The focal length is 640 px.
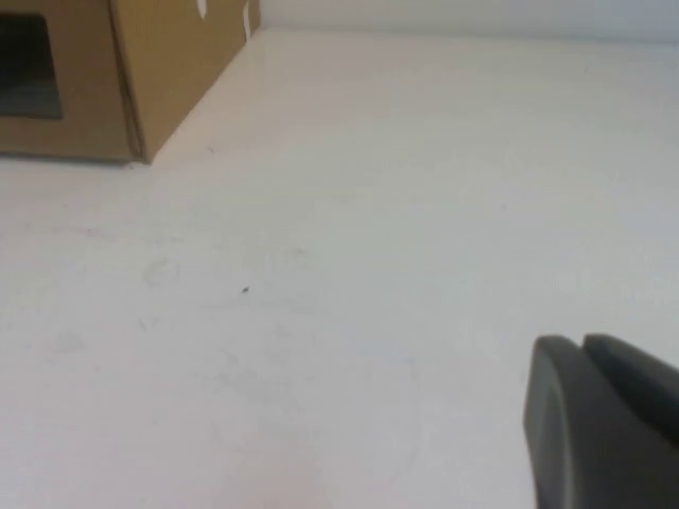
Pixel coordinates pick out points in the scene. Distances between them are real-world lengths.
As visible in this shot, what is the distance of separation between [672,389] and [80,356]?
0.920ft

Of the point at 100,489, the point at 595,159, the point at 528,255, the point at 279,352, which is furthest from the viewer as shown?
the point at 595,159

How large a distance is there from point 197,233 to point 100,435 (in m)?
0.153

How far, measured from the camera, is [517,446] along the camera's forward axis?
10.64 inches

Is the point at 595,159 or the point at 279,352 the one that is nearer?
the point at 279,352

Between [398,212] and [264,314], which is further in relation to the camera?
[398,212]

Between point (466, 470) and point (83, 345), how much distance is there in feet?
0.622

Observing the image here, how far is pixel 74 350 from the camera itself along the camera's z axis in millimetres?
314

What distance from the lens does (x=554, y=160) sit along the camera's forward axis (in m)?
0.478

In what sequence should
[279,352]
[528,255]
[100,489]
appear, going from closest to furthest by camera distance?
[100,489], [279,352], [528,255]

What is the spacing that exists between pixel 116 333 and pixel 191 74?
282 millimetres

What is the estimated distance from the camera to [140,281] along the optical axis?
356mm

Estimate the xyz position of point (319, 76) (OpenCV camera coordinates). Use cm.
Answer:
(-1.1, -17.5, 60.8)

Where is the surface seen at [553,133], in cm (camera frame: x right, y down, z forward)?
(17.8, -10.3, 51.7)

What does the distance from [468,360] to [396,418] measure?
2.05 inches

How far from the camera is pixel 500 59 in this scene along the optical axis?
0.647 metres

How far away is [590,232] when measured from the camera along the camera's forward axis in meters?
0.401

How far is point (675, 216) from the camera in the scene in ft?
1.369

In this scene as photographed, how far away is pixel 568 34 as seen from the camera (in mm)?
697

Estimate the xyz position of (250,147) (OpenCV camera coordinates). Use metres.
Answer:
(-0.061, -0.087, 0.488)

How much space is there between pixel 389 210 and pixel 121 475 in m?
0.235

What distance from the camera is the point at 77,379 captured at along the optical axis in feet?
0.979

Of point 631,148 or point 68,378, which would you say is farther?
point 631,148
